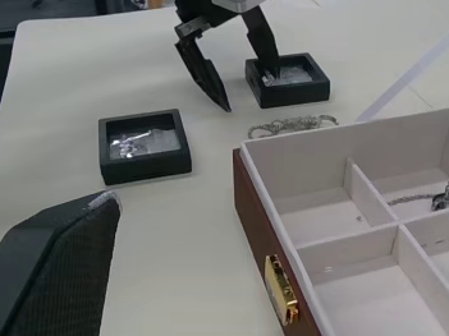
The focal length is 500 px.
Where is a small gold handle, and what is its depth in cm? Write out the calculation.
Pixel: (285, 304)
Edges: (267, 257), (293, 323)
Apparent size = √((293 - 267)² + (323 - 257)²) = 71 px
Real size ≈ 3.6 cm
Distance from the camera = focal length × real size / apparent size = 500 × 3.6 / 71 = 25.4 cm
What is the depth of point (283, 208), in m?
0.347
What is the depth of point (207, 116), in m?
0.463
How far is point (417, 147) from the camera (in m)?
0.360
